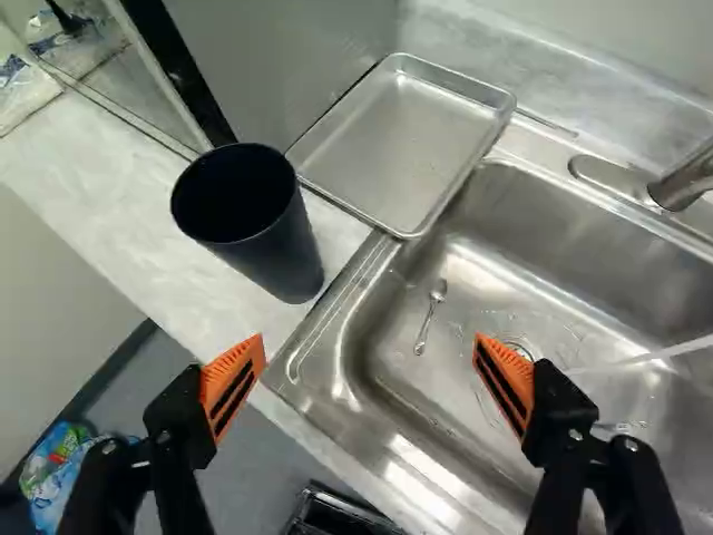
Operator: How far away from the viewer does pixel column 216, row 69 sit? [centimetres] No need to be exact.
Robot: 24cm
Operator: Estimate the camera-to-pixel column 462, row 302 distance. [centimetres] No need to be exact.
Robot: 54cm
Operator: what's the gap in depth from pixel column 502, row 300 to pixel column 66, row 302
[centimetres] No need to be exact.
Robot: 32cm
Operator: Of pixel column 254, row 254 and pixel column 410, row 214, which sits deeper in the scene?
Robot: pixel column 410, row 214
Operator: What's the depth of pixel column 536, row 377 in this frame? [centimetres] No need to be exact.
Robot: 13cm
